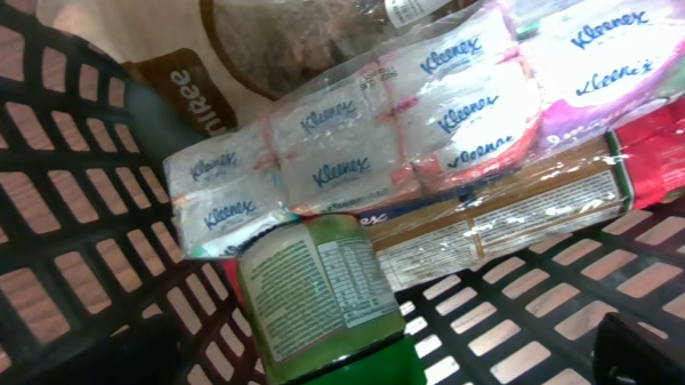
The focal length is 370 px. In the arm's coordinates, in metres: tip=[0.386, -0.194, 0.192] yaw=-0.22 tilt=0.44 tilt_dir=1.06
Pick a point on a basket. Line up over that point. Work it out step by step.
Basket: pixel (94, 286)
Going straight down, the gripper lands at: (338, 290)
Error right in the picture ≈ -0.095 m
Error up in the picture ≈ -0.001 m
Picture right, in the arm's axes = (cos(yaw), sin(yaw)) = (cos(-0.22), sin(-0.22)) = (0.976, -0.218)
Picture up, in the arm's axes = (-sin(yaw), cos(yaw)) = (0.218, 0.976)
Move = error right * picture right + error up * picture up = -0.095 * (0.976, -0.218) + (-0.001) * (0.218, 0.976) = (-0.093, 0.020) m
Target = tip + move = (0.386, -0.194) + (-0.093, 0.020) = (0.293, -0.174) m
Distance to move = sqrt((-0.093)^2 + 0.020^2) = 0.095 m
Lined up before moving (within 0.02 m)? 0.095 >= 0.02, so no
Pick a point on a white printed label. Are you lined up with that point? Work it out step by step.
White printed label: pixel (436, 255)
Going straight down, the gripper lands at: (338, 290)
Error right in the picture ≈ 0.061 m
Error up in the picture ≈ 0.001 m
Picture right, in the arm's axes = (cos(yaw), sin(yaw)) = (cos(-0.22), sin(-0.22)) = (0.976, -0.218)
Picture up, in the arm's axes = (-sin(yaw), cos(yaw)) = (0.218, 0.976)
Move = error right * picture right + error up * picture up = 0.061 * (0.976, -0.218) + 0.001 * (0.218, 0.976) = (0.060, -0.012) m
Target = tip + move = (0.386, -0.194) + (0.060, -0.012) = (0.446, -0.206) m
Distance to move = sqrt(0.060^2 + (-0.012)^2) = 0.061 m
Lined up (within 0.02 m)? 0.061 >= 0.02, so no
